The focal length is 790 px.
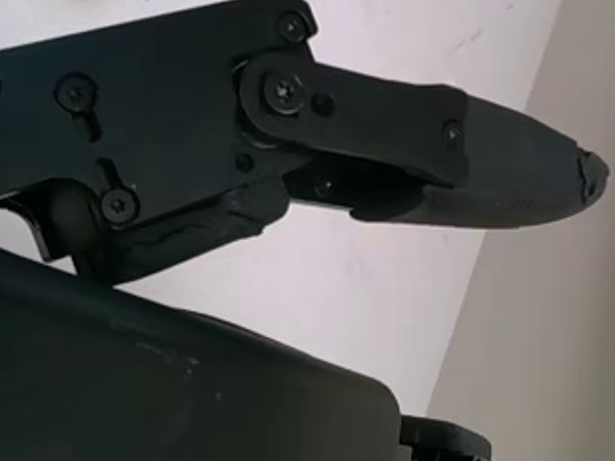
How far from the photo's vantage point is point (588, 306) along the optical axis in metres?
1.080

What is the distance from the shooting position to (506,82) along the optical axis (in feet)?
2.839

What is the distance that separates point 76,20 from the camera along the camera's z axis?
31.1cm

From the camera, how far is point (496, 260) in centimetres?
111.8

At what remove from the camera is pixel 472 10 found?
2.384ft

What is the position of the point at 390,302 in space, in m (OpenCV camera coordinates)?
(0.069, 0.059, 0.650)

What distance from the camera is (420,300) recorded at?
71.0 cm

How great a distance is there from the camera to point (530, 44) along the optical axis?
93.3 cm

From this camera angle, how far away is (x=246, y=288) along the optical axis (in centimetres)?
45.1

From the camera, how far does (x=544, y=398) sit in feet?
3.367
